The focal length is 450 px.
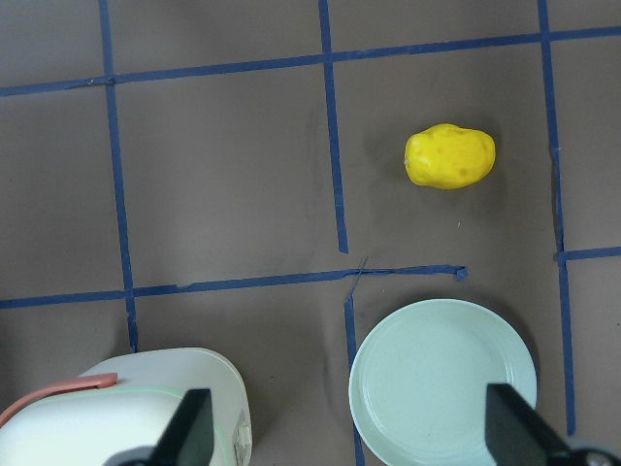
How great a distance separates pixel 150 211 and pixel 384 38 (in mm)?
316

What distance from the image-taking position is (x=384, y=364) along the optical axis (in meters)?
0.483

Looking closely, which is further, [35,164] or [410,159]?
[35,164]

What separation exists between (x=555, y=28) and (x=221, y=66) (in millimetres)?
359

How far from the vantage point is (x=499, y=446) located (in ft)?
0.447

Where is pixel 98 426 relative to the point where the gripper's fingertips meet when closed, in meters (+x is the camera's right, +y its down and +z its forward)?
(-0.170, 0.084, 0.166)

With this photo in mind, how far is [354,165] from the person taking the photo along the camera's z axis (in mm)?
487

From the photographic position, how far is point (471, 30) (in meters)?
0.476

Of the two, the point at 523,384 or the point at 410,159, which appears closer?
the point at 410,159

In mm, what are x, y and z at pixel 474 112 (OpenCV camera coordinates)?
(170, -126, 480)

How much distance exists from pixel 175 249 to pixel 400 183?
25.8cm

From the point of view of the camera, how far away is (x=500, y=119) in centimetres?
48.0

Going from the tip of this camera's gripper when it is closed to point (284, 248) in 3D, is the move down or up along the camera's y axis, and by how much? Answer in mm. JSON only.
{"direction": "up", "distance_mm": 40}

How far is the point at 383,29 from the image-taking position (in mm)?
479

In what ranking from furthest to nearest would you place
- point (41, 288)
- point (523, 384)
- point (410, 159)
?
point (41, 288) > point (523, 384) > point (410, 159)

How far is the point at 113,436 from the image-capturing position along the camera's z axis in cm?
32.4

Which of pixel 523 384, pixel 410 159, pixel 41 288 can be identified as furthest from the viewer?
pixel 41 288

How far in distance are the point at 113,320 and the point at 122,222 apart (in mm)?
111

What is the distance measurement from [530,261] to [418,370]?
16.9 centimetres

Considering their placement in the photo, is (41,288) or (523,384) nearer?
(523,384)

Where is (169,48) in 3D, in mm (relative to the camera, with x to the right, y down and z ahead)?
(-160, -198, 487)

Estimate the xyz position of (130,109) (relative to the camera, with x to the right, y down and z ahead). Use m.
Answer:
(-0.204, -0.133, 0.492)

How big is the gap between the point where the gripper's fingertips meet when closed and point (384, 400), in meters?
0.354

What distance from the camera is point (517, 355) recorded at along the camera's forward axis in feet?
1.555

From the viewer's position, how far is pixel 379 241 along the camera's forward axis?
0.489 metres

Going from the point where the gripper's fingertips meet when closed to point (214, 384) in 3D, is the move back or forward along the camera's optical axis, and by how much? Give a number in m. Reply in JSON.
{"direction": "forward", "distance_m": 0.244}

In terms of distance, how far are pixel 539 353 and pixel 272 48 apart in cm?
44.2
